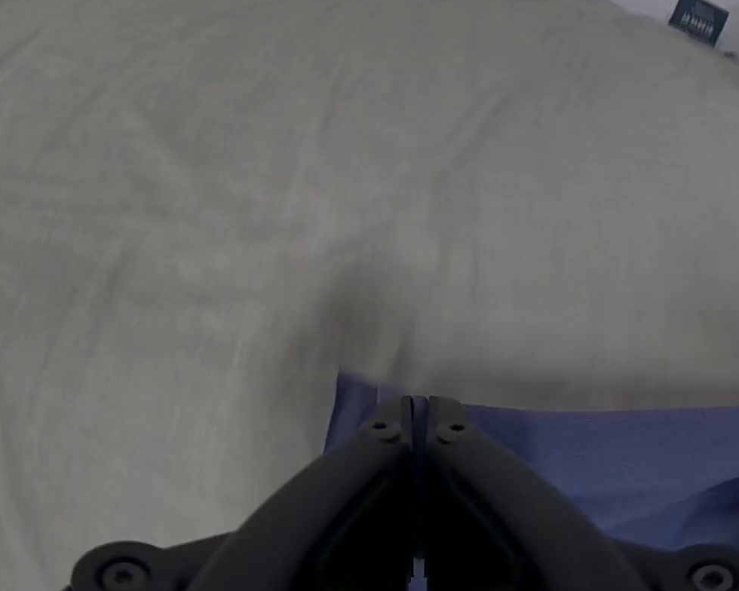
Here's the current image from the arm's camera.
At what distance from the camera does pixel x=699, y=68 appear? 23.0in
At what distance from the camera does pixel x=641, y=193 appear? 13.9in
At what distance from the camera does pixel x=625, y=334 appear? 10.8in
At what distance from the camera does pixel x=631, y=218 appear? 13.1in
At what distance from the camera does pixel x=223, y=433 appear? 8.4in
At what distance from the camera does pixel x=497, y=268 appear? 11.4in
